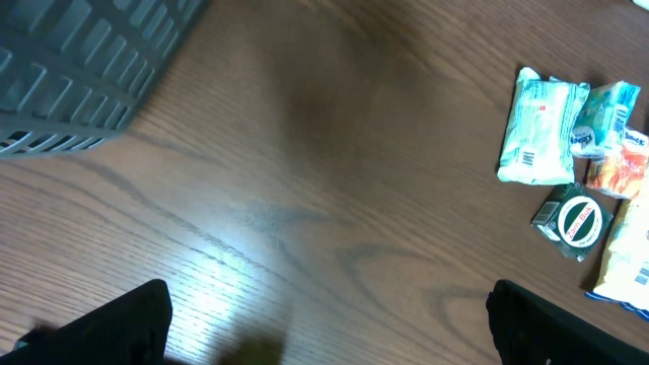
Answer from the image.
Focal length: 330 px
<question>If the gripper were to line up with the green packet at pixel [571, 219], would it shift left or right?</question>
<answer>Right.</answer>
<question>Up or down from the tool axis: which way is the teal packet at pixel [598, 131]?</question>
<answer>Down.</answer>
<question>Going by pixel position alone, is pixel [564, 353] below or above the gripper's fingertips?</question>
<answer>Below.</answer>
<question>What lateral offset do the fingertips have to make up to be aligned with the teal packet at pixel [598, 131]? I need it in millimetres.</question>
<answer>Right: 278 mm.</answer>
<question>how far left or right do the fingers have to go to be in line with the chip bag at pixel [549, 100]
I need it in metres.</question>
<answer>Right: 0.230 m.</answer>
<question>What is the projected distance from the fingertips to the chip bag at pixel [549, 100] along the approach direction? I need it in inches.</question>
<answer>~10.7 in.</answer>
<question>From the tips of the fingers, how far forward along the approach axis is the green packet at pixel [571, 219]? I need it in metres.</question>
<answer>~0.231 m.</answer>
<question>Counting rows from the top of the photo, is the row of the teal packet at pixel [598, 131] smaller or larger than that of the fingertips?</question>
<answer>Smaller.</answer>
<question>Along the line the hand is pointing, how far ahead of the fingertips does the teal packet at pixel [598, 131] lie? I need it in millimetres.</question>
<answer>~253 mm.</answer>
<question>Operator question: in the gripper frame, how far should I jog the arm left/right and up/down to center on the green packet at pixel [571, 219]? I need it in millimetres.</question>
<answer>Right: 266 mm, then down: 119 mm.</answer>
